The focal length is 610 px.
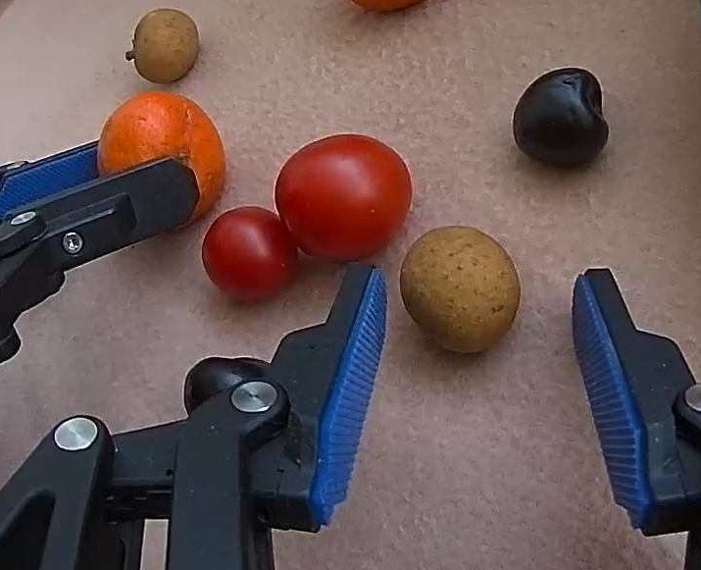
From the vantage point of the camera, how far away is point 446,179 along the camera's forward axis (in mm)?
152

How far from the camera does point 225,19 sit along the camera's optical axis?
0.726 feet

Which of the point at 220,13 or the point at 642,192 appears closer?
the point at 642,192

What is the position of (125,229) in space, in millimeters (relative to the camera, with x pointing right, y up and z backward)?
(-59, 12, -150)

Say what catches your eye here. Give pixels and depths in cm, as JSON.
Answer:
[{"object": "dark cherry", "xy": [560, 117], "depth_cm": 12.7}, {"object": "small brown fruit", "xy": [460, 301], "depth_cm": 12.1}]

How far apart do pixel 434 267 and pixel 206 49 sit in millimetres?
148

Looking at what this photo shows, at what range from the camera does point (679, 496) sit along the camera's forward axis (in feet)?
0.207

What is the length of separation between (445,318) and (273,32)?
0.136 metres

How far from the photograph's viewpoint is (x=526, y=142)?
137mm

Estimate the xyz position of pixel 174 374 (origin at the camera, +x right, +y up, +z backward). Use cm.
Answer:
(-5.0, -2.7, -16.5)

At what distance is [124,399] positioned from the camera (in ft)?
0.557

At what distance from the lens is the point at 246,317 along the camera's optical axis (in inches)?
6.39

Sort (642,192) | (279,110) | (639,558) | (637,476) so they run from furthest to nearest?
(279,110)
(642,192)
(639,558)
(637,476)

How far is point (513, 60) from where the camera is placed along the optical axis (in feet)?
0.511

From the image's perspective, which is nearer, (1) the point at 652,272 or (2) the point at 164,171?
(1) the point at 652,272

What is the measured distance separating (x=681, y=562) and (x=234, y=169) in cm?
16.1

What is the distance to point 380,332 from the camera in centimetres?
12.2
